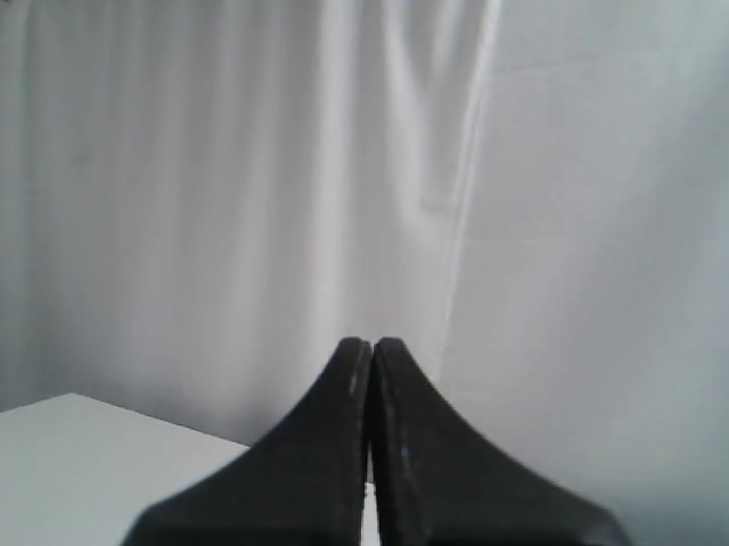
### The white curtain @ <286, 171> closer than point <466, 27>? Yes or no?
No.

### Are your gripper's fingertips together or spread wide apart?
They are together, with only a thin gap between them.

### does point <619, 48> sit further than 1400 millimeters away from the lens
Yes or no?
No.

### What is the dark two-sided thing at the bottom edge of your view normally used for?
Gripping and holding objects

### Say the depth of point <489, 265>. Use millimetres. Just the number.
750

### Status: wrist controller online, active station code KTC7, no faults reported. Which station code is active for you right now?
KTC7

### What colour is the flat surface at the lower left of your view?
White

